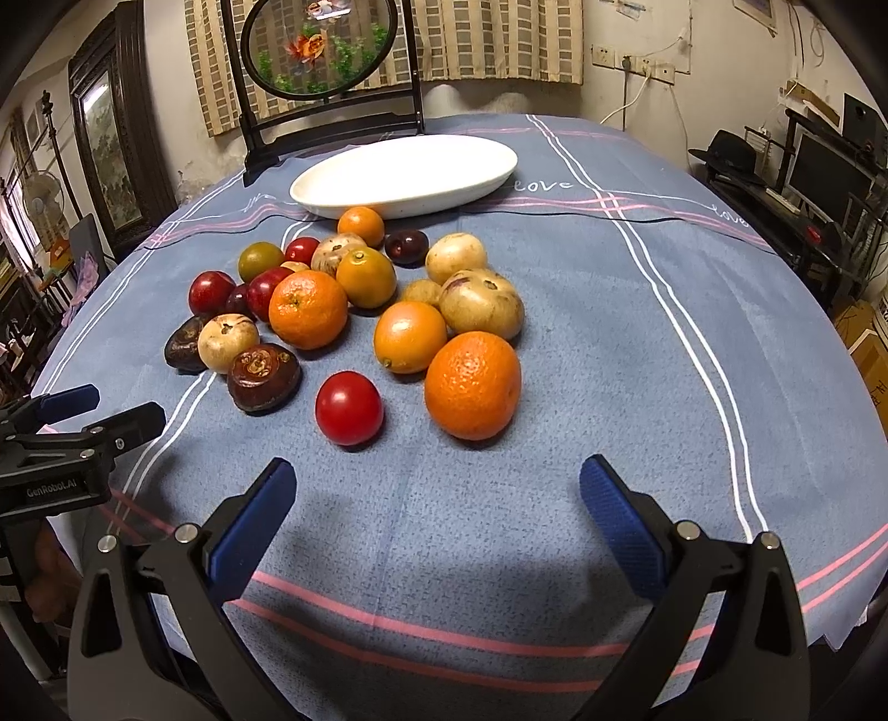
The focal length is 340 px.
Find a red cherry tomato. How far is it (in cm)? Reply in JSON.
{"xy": [349, 411], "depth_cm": 13.7}
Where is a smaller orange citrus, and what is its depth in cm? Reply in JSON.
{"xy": [411, 331], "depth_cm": 15.8}
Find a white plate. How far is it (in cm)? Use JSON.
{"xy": [411, 176], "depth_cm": 36.5}
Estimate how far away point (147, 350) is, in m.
0.22
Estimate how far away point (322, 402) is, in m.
0.14
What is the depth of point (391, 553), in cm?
11.2
